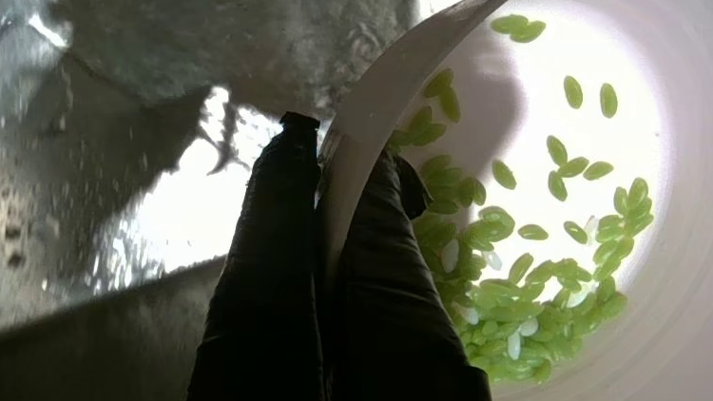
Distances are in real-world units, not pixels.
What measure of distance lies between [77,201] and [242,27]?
0.478 feet

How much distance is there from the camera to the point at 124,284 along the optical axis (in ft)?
1.254

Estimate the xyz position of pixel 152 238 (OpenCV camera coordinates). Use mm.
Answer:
(-130, 25, 380)

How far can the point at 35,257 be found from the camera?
0.360 m

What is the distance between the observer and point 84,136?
345mm

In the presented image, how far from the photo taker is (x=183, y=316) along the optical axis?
1.308 ft

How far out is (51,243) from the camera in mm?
360

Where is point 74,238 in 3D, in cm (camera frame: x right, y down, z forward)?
(-17.5, 2.3, 36.4)

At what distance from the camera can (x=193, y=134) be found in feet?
1.204

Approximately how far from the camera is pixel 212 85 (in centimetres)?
36.1

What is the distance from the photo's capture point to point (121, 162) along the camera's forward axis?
35.8cm

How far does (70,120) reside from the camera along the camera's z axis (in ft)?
1.110

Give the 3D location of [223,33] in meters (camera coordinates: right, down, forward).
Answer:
(-0.078, -0.098, 0.354)
